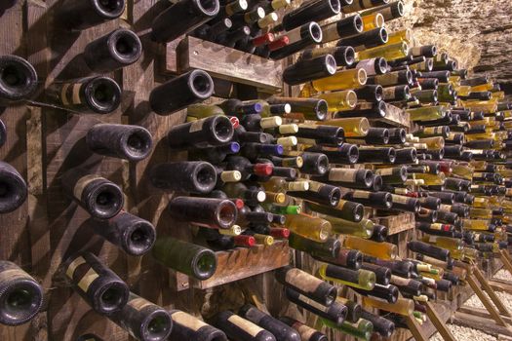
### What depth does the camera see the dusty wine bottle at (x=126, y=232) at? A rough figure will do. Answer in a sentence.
The camera is 107 cm from the dusty wine bottle at (x=126, y=232).

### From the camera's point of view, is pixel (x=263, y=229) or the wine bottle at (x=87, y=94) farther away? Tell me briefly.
Probably pixel (x=263, y=229).

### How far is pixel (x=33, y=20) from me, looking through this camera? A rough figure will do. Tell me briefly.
115 cm from the camera.

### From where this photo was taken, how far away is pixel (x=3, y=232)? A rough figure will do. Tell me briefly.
Looks like 110 cm.

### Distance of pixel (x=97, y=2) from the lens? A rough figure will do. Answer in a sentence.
It's 107 cm away.

